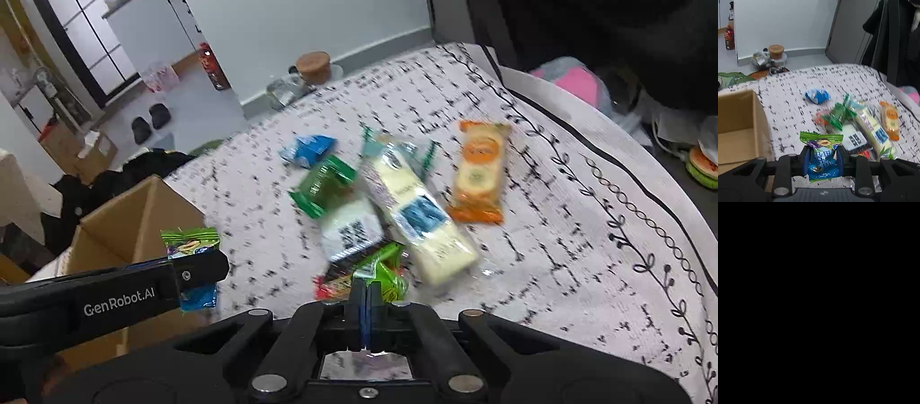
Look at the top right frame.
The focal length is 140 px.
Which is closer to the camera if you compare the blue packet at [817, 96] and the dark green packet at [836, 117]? the dark green packet
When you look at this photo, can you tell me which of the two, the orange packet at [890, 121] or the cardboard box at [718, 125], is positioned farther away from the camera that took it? the orange packet
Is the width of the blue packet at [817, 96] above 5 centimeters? nope
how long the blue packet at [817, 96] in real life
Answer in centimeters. 6.0 centimeters
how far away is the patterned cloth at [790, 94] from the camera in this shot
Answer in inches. 13.7 inches
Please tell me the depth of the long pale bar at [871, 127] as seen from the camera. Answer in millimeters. 277 millimeters
